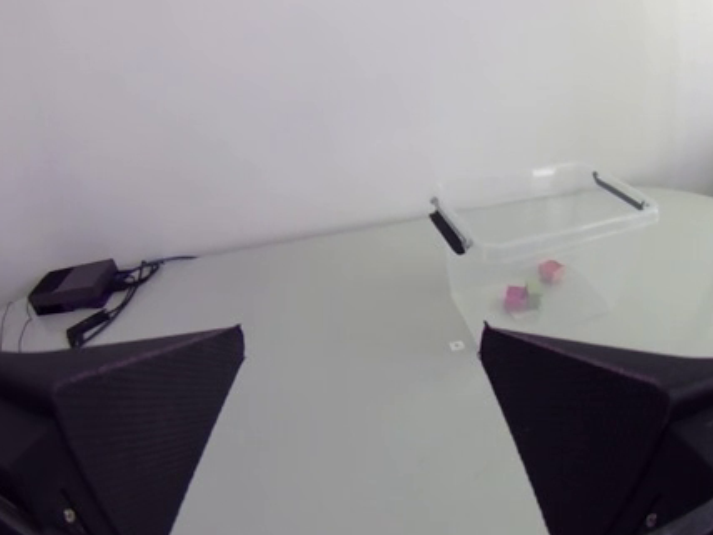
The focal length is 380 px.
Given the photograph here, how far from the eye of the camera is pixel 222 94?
0.631 m

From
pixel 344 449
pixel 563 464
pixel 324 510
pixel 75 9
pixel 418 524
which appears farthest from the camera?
pixel 75 9

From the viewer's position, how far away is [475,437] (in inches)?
14.55

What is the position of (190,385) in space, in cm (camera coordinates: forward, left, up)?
(8.1, 3.9, -2.9)

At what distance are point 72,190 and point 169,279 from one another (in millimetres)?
331

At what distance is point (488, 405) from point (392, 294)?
256 millimetres

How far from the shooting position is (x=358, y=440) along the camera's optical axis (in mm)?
393

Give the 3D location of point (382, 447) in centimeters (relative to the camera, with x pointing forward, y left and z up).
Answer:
(38.1, -2.8, -19.8)

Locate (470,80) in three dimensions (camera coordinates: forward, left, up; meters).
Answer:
(0.661, -0.228, 0.368)

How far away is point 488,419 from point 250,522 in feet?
0.924

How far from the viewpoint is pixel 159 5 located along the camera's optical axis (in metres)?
0.512

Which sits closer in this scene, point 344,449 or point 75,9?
point 344,449

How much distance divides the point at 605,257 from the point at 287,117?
59.0cm

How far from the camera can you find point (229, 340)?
0.103 meters

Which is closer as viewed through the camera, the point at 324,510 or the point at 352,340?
the point at 324,510

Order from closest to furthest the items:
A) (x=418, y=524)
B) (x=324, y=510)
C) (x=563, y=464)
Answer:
(x=563, y=464)
(x=418, y=524)
(x=324, y=510)

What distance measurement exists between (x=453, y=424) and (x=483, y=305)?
0.470ft

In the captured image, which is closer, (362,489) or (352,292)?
(362,489)

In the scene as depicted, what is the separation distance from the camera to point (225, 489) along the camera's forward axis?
1.146 ft

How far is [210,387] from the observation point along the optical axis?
90 mm

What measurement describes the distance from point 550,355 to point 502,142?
0.771 meters

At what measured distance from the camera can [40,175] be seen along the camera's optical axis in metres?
0.650

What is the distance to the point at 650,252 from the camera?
564 millimetres
